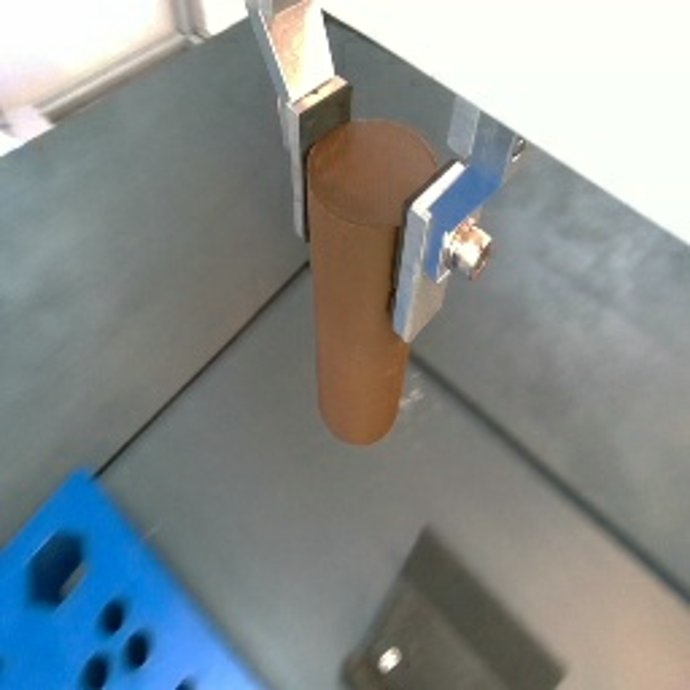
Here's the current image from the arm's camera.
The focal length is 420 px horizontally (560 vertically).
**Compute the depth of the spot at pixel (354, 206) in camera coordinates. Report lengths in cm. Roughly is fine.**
Its depth is about 13 centimetres.

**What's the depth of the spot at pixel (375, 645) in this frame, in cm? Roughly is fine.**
The depth is 33 centimetres.

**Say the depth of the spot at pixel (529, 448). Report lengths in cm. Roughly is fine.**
The depth is 40 centimetres.

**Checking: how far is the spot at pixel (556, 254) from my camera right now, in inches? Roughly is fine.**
15 inches from the camera.

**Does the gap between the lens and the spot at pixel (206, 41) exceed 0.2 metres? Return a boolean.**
true

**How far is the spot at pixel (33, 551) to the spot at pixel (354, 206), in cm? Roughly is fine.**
33 centimetres or so.

